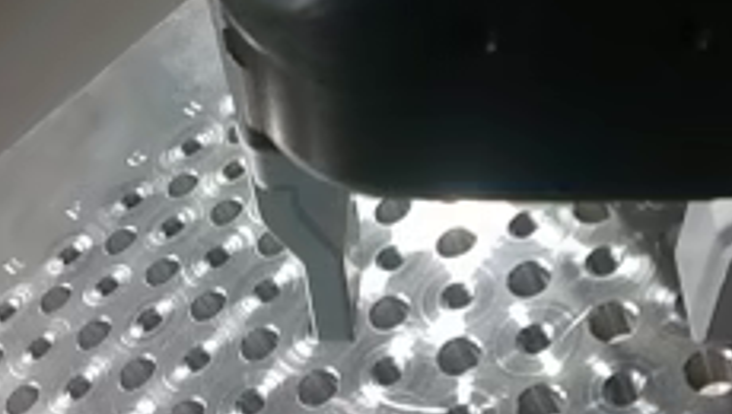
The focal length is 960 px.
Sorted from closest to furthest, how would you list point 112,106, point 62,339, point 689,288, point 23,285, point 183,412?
point 689,288 → point 183,412 → point 62,339 → point 23,285 → point 112,106

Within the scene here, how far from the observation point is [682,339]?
0.156 metres

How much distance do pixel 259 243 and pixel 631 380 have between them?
95mm

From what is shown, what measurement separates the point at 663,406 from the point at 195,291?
108mm

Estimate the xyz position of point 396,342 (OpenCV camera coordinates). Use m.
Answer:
(0.006, 0.026, 0.181)

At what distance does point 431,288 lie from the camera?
187mm

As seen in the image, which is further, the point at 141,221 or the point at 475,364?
the point at 141,221

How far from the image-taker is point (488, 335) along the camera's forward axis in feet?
0.569

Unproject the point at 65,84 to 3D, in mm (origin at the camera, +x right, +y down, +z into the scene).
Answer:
(-553, -223, 1877)

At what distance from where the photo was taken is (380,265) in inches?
7.81

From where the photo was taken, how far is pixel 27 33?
2.092m

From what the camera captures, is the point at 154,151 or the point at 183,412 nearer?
the point at 183,412

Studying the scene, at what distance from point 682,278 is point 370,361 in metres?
0.059

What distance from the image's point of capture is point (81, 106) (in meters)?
0.292

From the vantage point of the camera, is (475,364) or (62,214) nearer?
(475,364)

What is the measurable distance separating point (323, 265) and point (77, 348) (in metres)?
0.091

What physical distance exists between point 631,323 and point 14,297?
15.2 centimetres

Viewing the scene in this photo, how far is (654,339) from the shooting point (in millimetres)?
158

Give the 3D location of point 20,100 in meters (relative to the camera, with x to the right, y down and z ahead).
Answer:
(-0.641, -0.195, 1.900)

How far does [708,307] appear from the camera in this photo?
14.8 cm

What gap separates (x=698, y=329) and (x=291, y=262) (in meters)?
0.090

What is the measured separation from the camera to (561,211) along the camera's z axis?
18.7cm

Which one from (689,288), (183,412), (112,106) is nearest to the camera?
(689,288)
